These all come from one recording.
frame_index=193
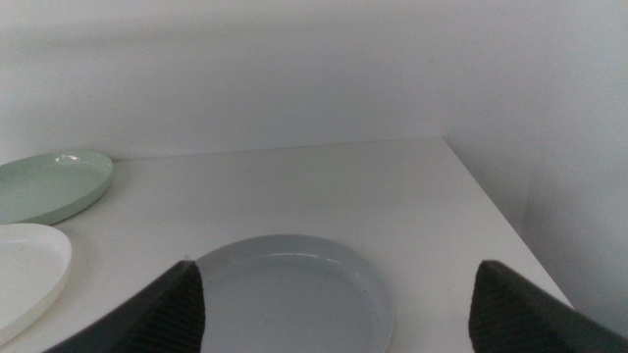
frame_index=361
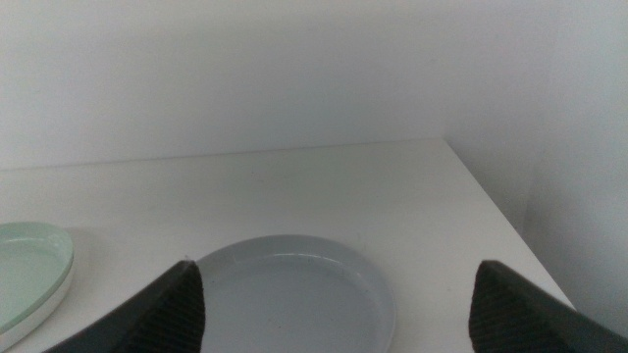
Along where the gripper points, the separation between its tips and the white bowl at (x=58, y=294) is 8.7 in.
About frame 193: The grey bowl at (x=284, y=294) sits 10.4 in from the gripper's fingertips.
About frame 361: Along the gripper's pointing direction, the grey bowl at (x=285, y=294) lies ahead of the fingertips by 8.4 in.
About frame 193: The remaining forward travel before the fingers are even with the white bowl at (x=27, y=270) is 10.3 in.
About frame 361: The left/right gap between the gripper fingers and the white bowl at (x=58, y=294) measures 8.9 in left.
